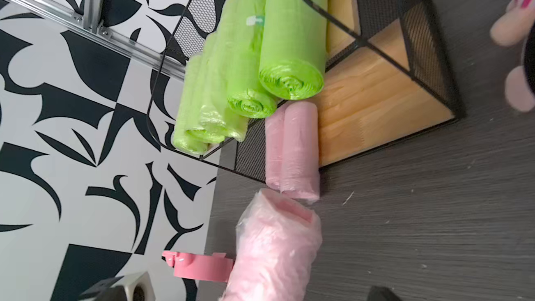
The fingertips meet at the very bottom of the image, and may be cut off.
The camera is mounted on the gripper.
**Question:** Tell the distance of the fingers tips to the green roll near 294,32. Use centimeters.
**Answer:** About 16.5 centimeters

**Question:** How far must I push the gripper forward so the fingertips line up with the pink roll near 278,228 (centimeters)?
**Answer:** About 7.9 centimeters

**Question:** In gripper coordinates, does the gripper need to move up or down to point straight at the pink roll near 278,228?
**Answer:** Down

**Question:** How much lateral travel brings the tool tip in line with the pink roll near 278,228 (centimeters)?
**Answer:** Right: 1.7 centimeters

